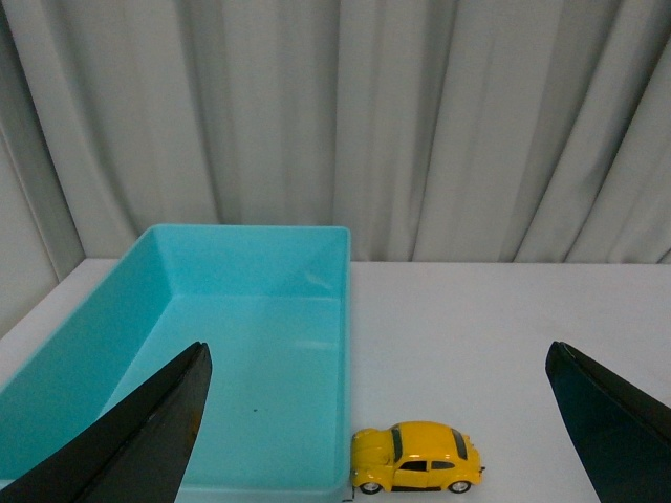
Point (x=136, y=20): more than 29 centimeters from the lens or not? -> Yes
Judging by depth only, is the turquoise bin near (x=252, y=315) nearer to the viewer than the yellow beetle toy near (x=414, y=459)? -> No
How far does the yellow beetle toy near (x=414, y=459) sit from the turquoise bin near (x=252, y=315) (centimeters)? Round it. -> ~28 centimeters
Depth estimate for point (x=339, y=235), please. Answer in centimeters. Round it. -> ~51 centimeters
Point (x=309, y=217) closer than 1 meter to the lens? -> Yes
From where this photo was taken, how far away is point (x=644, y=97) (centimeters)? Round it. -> ~49 centimeters
